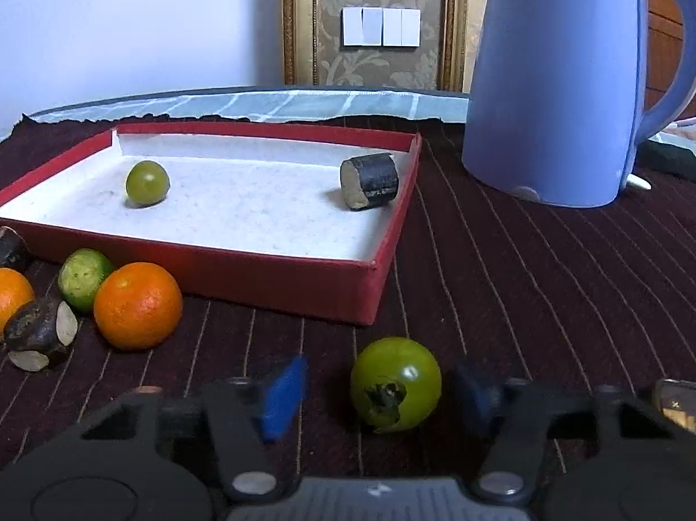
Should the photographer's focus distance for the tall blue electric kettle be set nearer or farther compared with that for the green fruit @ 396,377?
farther
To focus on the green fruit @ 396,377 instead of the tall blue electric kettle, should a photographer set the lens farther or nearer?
nearer
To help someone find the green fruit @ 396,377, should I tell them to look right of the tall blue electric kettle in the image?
no
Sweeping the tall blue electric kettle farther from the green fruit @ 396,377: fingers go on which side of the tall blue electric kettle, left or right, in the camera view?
left
